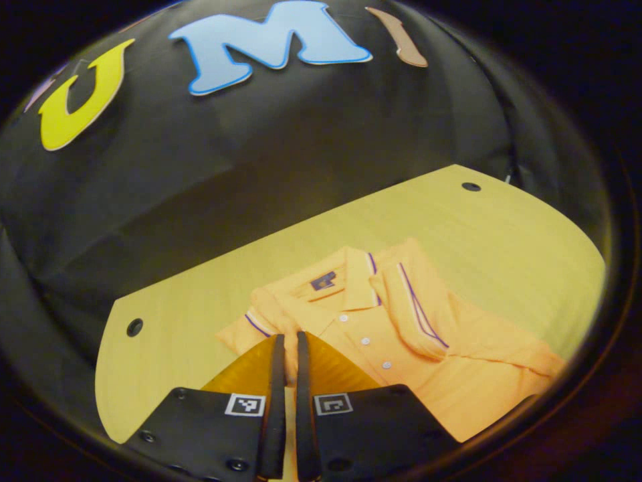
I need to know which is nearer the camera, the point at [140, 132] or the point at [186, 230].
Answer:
The point at [140, 132]
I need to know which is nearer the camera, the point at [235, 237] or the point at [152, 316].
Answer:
The point at [152, 316]
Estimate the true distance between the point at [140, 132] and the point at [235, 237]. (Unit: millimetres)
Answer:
342 millimeters
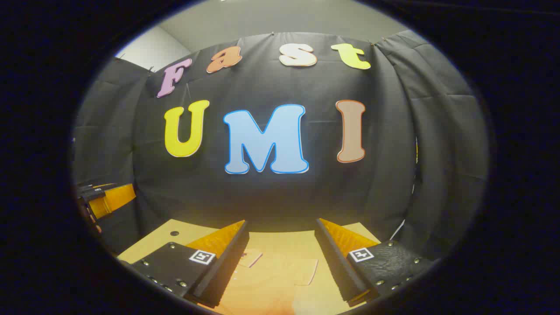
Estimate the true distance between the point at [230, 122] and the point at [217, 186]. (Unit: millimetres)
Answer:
323 millimeters
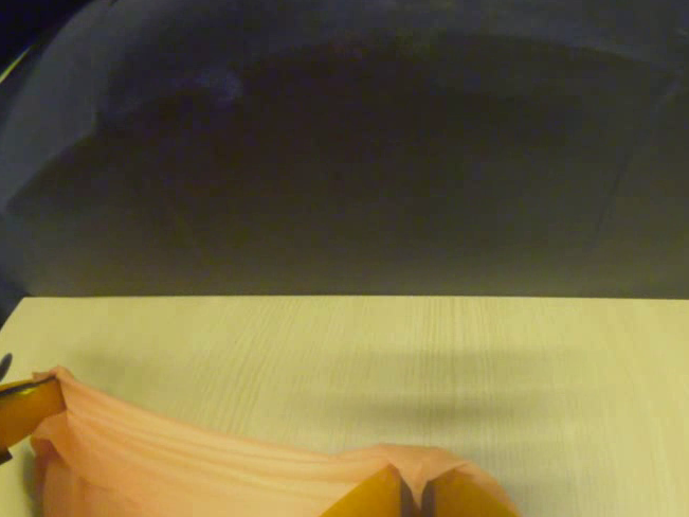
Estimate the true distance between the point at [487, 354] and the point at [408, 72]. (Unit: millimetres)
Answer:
243 millimeters
